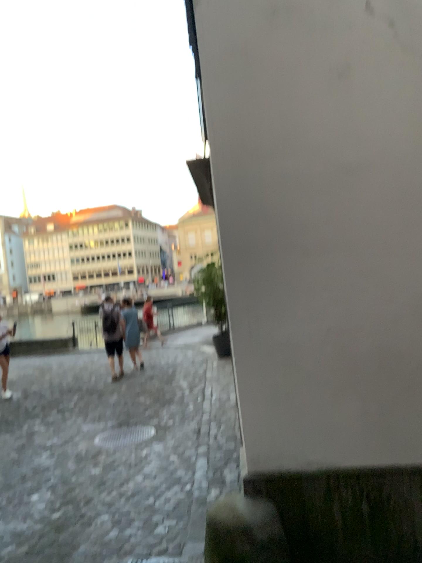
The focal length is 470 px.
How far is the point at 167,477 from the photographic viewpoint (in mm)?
4180

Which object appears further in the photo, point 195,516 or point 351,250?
point 195,516

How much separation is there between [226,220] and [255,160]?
1.09 feet

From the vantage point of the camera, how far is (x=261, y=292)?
2408mm

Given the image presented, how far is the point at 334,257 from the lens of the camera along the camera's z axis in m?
2.36

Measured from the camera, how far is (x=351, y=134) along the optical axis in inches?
91.3

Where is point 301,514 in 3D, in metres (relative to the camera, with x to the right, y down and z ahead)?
(0.46, 1.20, 2.37)

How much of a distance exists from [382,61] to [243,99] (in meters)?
0.69

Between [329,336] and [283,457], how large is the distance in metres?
0.66

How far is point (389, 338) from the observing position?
233 centimetres

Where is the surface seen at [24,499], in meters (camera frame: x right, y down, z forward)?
(-1.50, 1.80, 3.80)

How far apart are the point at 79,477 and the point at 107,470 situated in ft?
0.88

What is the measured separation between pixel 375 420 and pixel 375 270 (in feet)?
2.43

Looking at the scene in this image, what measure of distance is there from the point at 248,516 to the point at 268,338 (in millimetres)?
839

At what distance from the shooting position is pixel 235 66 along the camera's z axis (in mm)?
2398

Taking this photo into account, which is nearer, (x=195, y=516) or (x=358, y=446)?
(x=358, y=446)

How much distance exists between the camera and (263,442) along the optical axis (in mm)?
2410

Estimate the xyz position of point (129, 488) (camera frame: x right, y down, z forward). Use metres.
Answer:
(-0.68, 1.79, 3.97)

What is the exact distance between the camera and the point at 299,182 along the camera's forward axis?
2.36 m

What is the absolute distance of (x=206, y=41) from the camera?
94.1 inches
